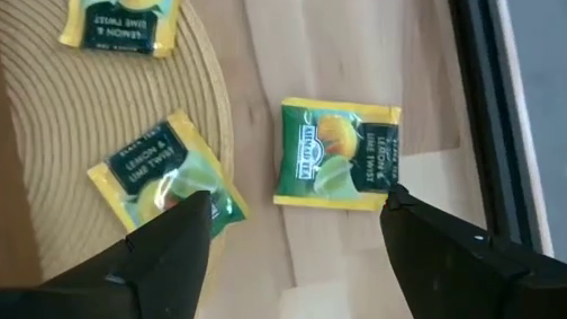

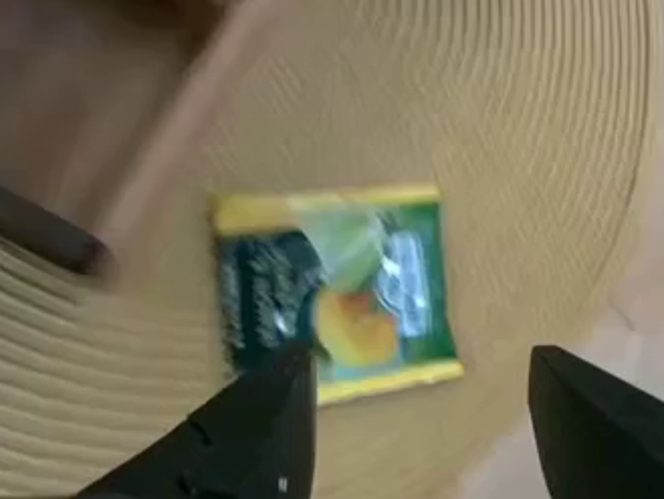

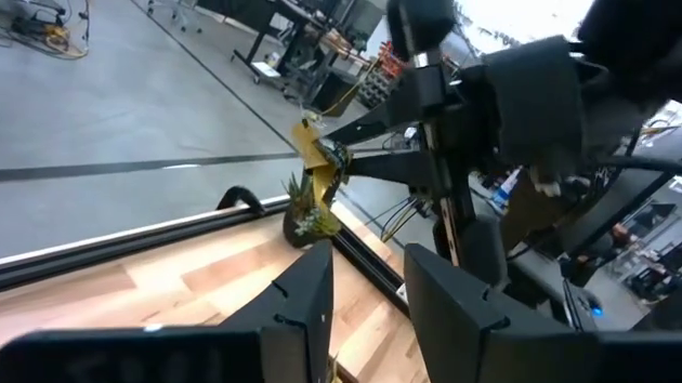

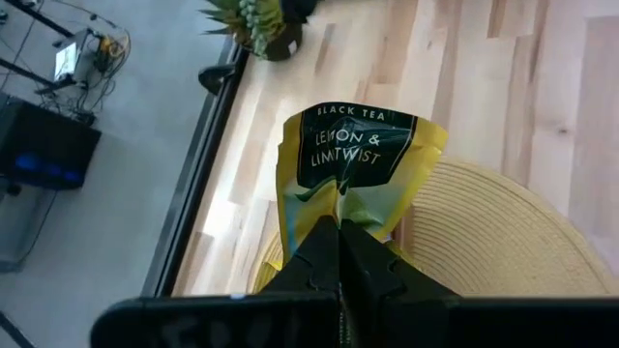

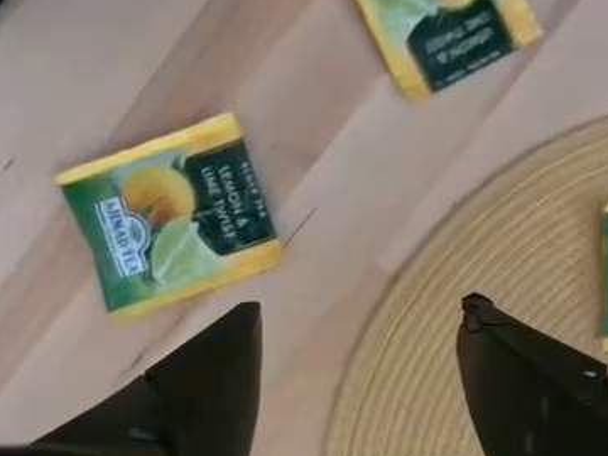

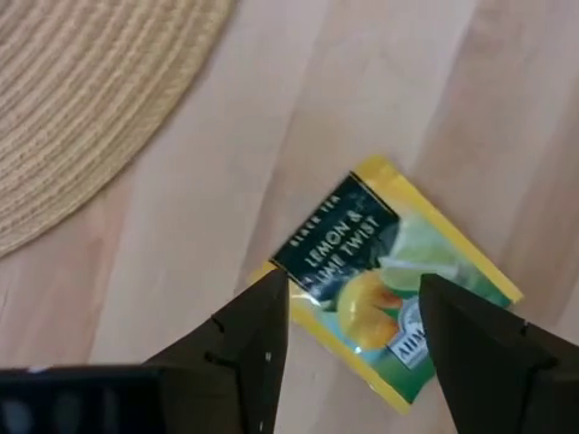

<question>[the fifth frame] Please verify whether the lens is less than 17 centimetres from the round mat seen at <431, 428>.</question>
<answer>no</answer>
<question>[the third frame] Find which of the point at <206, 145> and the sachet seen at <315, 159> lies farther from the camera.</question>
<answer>the point at <206, 145></answer>
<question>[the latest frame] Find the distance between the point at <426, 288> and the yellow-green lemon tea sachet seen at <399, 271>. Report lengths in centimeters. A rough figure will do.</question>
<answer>4 centimetres</answer>
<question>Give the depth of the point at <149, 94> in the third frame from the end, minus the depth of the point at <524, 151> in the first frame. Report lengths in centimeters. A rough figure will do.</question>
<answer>205 centimetres</answer>
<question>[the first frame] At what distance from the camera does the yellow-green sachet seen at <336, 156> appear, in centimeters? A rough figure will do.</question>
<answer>23 centimetres</answer>
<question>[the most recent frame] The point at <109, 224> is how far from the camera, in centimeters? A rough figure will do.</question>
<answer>14 centimetres</answer>
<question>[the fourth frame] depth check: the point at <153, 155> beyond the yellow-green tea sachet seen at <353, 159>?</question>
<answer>yes</answer>
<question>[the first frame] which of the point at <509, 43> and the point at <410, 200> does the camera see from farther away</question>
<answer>the point at <509, 43></answer>
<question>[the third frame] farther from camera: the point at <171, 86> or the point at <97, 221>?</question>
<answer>the point at <171, 86></answer>
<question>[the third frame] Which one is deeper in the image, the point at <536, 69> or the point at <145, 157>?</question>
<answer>the point at <145, 157></answer>
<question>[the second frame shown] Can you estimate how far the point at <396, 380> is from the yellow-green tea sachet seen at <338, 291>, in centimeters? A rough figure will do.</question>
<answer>4 centimetres</answer>
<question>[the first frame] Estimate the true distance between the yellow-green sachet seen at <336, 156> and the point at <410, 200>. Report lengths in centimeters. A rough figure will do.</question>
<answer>13 centimetres</answer>
